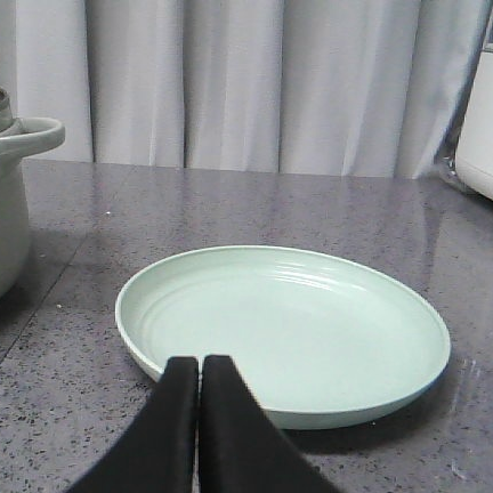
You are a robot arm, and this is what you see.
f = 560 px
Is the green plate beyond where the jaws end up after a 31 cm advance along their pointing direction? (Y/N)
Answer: N
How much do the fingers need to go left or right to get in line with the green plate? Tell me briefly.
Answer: Approximately 6.3 cm to the right.
